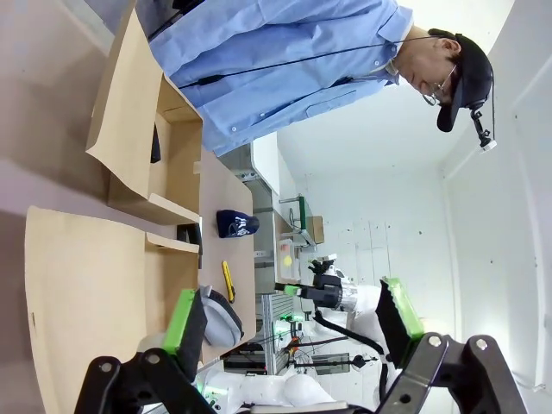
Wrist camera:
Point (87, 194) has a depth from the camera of 42.0 centimetres.
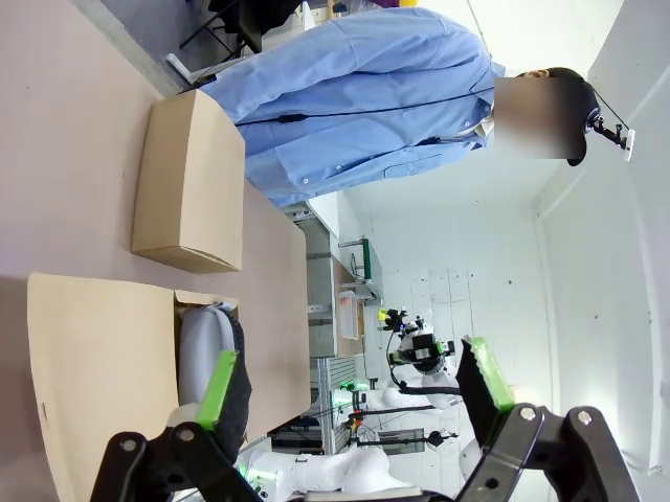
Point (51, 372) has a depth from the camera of 24.0 centimetres.
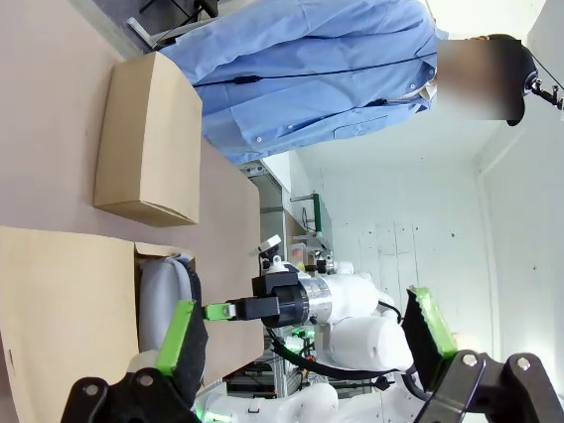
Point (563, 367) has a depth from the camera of 187.6 centimetres.
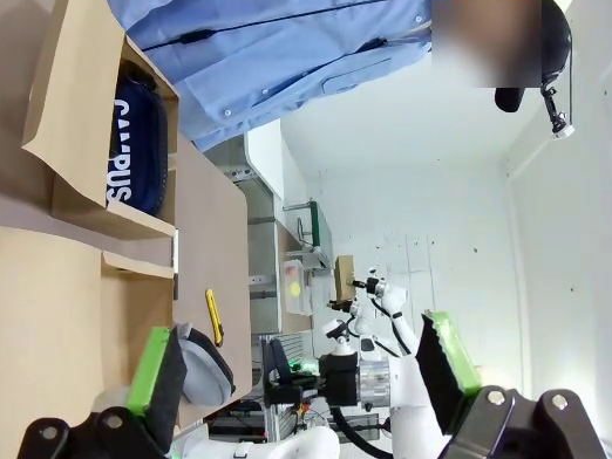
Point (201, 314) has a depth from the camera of 87.7 centimetres.
